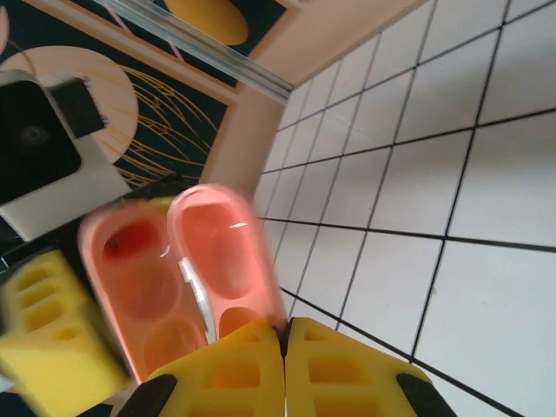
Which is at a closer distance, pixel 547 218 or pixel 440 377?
pixel 547 218

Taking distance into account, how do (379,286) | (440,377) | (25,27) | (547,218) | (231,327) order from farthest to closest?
(25,27) > (379,286) > (440,377) > (547,218) > (231,327)

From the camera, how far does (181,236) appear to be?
0.080 metres

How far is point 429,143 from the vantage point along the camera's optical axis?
13.12 inches

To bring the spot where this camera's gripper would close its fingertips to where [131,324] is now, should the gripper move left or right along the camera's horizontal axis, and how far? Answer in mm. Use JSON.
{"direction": "left", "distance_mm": 39}

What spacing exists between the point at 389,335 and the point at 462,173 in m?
0.152

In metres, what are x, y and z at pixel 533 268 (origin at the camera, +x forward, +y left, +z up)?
(0.214, -0.161, -0.036)

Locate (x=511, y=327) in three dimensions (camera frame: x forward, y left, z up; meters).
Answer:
(0.214, -0.147, -0.072)

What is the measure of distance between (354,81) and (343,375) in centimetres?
51.7

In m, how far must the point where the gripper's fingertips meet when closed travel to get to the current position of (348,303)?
0.279

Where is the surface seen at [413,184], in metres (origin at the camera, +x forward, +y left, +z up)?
(0.334, -0.132, 0.027)

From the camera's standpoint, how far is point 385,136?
40.2 cm

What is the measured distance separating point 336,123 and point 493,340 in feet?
1.240

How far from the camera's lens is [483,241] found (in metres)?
0.250

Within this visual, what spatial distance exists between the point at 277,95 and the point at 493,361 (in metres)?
0.741

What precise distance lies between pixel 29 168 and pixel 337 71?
1.792 feet

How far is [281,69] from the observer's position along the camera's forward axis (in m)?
0.779

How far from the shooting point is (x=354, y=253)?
1.236 feet

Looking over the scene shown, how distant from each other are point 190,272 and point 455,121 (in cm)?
31.2

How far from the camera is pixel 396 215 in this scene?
0.340m

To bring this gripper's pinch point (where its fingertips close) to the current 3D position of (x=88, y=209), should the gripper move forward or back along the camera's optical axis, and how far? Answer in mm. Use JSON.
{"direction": "forward", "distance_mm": 68}

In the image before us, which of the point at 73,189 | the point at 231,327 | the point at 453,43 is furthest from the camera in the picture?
the point at 453,43

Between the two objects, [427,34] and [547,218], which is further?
[427,34]

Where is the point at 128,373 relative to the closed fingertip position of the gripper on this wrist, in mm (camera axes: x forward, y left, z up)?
(0, 43, -10)

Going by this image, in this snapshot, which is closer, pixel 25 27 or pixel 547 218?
pixel 547 218

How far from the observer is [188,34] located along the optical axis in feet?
2.421

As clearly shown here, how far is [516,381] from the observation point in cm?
20.1
